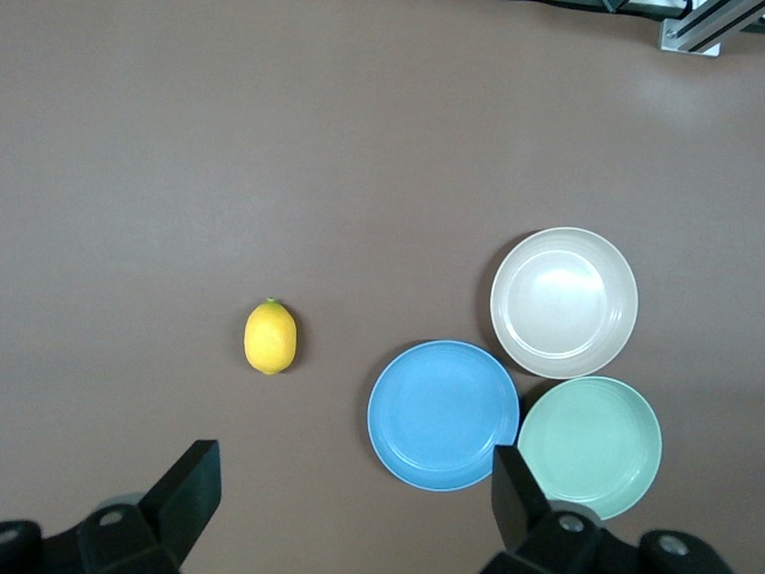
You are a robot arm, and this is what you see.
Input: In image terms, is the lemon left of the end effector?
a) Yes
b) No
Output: a) Yes
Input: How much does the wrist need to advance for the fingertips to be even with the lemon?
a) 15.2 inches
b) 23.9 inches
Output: a) 15.2 inches
